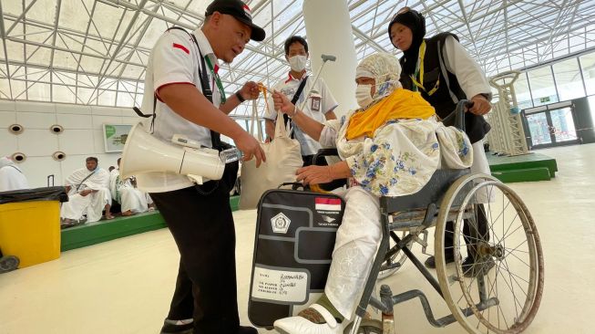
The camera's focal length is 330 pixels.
Width of the man in white shirt with mask near (298, 96) greater than 3.4 ft? Answer yes or no.
=> no
The white megaphone — real length? Answer in a sentence.
=> Based on the photo, the length of the white megaphone is estimated at 1 ft.
Quick one: depth of the man in white shirt with mask near (298, 96)? Answer in a sentence.
=> From the viewpoint of this photo, the man in white shirt with mask near (298, 96) is 7 ft away.
Which lies at the greater depth: the beige canvas tote bag or the suitcase on floor near (292, 253)? Answer in a sentence.
=> Given the beige canvas tote bag and the suitcase on floor near (292, 253), the farther one from the lens is the beige canvas tote bag.
